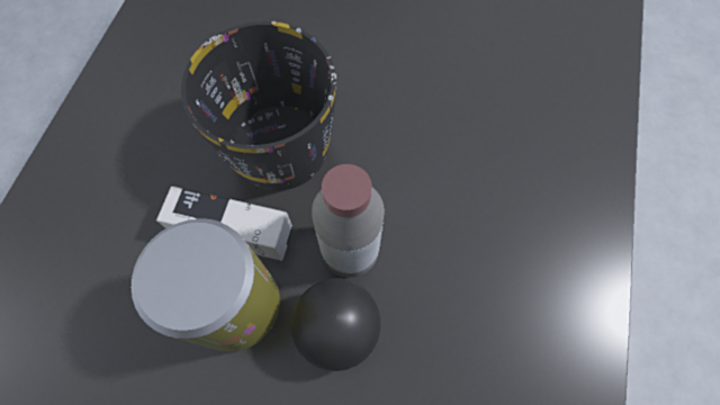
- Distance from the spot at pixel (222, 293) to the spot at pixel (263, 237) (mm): 92
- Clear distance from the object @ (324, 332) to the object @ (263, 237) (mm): 41
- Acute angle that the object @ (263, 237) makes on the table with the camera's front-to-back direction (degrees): 77
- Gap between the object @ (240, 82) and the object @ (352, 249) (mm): 39
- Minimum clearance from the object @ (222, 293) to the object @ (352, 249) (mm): 44
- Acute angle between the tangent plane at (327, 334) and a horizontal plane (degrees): 22
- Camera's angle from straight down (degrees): 22
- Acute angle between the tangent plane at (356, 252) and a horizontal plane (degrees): 90
